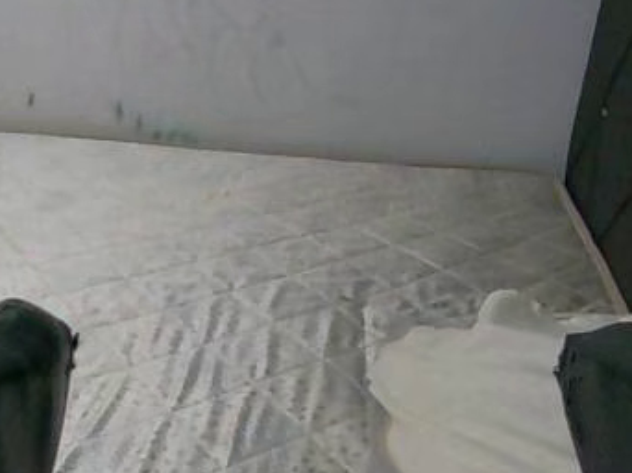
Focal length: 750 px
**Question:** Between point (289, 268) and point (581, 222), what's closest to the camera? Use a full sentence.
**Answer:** Of point (289, 268) and point (581, 222), the lower depth value goes to point (289, 268).

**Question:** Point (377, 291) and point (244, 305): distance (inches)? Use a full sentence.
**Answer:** Point (244, 305) lies at a distance from point (377, 291) of about 7.0 inches.

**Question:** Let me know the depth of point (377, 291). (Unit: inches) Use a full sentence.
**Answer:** Seen from the camera, point (377, 291) lies at a depth of 39.0 inches.

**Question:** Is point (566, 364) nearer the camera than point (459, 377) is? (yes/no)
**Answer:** yes

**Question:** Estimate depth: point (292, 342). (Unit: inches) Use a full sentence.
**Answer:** Point (292, 342) appears at a camera distance of 34.1 inches.

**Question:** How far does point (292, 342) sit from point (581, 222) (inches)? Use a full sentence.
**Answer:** Going straight from point (581, 222) to point (292, 342) covers 22.4 inches.

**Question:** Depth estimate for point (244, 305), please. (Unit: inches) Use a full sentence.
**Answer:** Point (244, 305) is at a depth of 36.8 inches.

